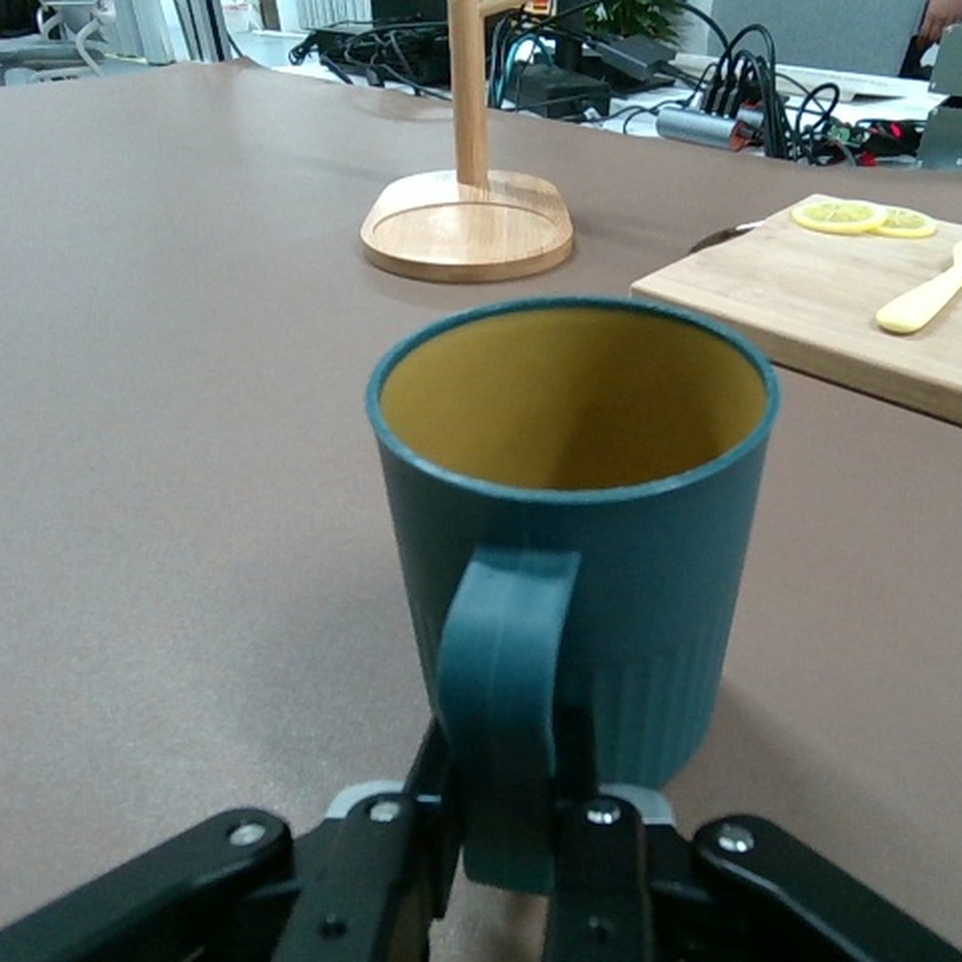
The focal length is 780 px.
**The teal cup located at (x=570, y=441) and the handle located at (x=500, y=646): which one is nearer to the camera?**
handle

